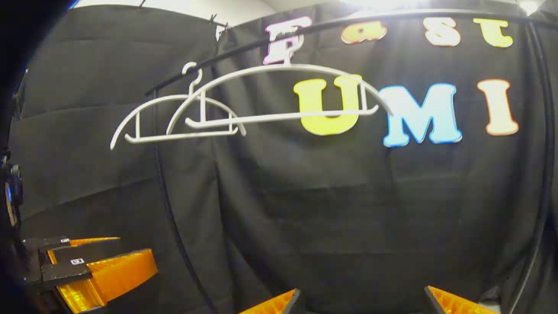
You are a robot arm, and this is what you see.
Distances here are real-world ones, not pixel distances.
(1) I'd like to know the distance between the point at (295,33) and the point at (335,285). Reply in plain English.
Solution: Around 114.9 cm, point to point.
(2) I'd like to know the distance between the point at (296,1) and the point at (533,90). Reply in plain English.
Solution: Around 296.8 cm, point to point.
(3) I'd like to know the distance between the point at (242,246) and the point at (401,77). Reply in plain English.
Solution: Around 121.2 cm, point to point.
